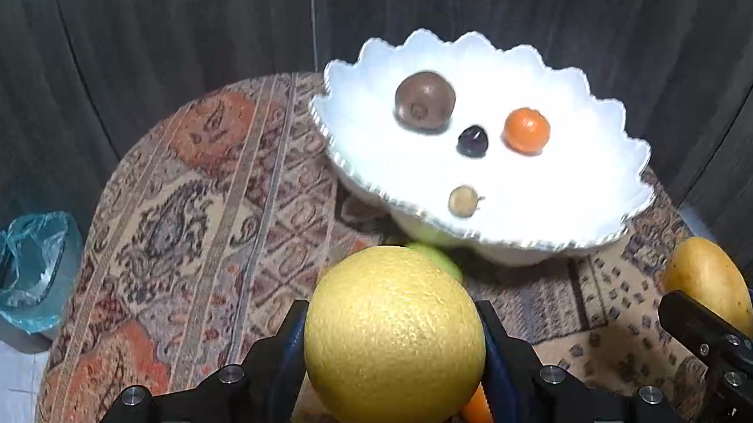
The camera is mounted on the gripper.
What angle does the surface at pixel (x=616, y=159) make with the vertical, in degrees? 32°
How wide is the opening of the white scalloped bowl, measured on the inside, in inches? 11 inches
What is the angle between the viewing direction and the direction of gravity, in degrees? 41°
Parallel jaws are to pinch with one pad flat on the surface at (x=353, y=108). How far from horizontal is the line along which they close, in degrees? 37°
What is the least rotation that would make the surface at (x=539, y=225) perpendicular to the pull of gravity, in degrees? 11°
